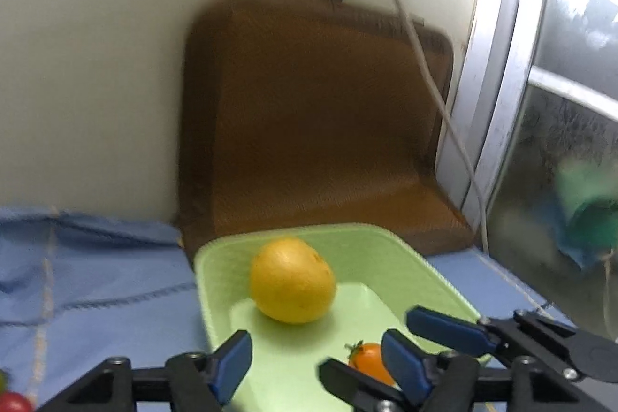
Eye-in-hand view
Looking at this photo, what's the depth of the green tray at (x=431, y=271)? Measure in millimetres. No need to be exact.
Maybe 269 millimetres.

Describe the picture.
A robot gripper reaches over a light green tray holding a large yellow fruit and a small orange tomato, on a blue cloth in front of a brown backrest and beside a window.

Distance of the object at (x=313, y=121) relative to the large yellow citrus fruit at (x=292, y=280)? Measure in millimetres. No need to be exact.
Straight line: 219 millimetres.

Estimate the distance between the camera and the object at (x=313, y=121). Measure in millimetres. No need to be exact.
Maybe 377 millimetres.

Now find how far the blue cloth at (x=55, y=271) is from the green tray at (x=431, y=271). Measure in millimetres. No need to be exact.
It comes to 348 millimetres.

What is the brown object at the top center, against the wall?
A brown chair-like backrest

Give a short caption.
Robot gripper over a fruit tray

